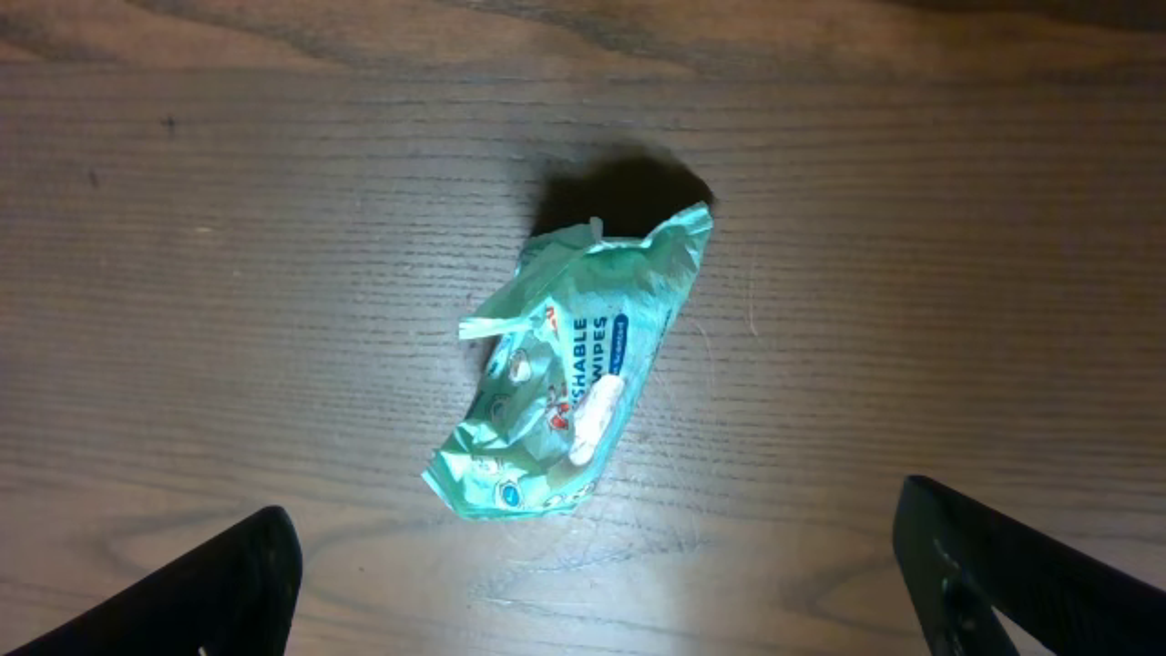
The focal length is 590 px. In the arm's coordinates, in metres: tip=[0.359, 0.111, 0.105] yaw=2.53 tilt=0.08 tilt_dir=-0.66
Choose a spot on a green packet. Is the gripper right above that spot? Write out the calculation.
Green packet: pixel (585, 308)
Where the gripper would land: (599, 348)
Error right in the image ≈ -0.004 m
Error up in the image ≈ 0.011 m
Image right, in the arm's axes = (cos(yaw), sin(yaw)) = (cos(2.53), sin(2.53)) = (-0.819, 0.574)
Image up, in the arm's axes = (-sin(yaw), cos(yaw)) = (-0.574, -0.819)
Move = error right * image right + error up * image up = -0.004 * (-0.819, 0.574) + 0.011 * (-0.574, -0.819) = (-0.003, -0.011) m
Goal = tip + move = (0.359, 0.111) + (-0.003, -0.011) = (0.356, 0.100) m
Length of the move = sqrt((-0.003)^2 + (-0.011)^2) = 0.011 m
Lined up (within 0.02 m)? 0.011 < 0.02, so yes
